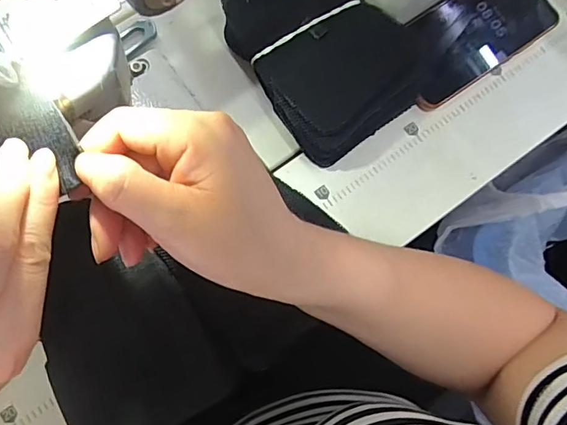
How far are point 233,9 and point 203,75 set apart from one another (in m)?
0.057

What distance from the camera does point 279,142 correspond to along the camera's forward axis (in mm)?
415

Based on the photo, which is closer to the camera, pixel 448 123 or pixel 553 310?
pixel 553 310

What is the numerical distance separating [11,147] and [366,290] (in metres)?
0.182

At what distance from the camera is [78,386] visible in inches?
11.85

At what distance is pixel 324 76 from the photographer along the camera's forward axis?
37.7 cm

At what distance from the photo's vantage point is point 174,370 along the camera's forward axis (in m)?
0.324

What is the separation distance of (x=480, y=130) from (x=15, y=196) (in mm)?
394

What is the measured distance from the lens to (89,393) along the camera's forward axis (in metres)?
0.302

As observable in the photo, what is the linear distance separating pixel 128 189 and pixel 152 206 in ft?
0.040

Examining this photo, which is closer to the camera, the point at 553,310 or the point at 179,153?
the point at 179,153

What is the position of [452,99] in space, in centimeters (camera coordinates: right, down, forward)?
(14.6, -9.9, 44.8)

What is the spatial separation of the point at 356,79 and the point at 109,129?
224 millimetres

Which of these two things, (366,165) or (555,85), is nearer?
(366,165)

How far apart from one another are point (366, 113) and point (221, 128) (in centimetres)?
19.2

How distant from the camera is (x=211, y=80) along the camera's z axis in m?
0.410

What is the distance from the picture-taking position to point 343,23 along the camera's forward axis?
0.386 m

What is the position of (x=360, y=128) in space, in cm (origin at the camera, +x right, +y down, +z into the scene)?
(5.7, -6.4, 38.1)

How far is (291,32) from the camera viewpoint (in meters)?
0.383

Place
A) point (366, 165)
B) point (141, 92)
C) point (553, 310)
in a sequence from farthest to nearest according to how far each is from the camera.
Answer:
point (366, 165), point (141, 92), point (553, 310)

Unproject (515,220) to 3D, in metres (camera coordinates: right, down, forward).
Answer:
(0.250, 0.009, 0.564)

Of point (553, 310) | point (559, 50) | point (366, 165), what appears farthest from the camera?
point (559, 50)

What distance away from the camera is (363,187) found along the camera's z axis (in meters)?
0.423
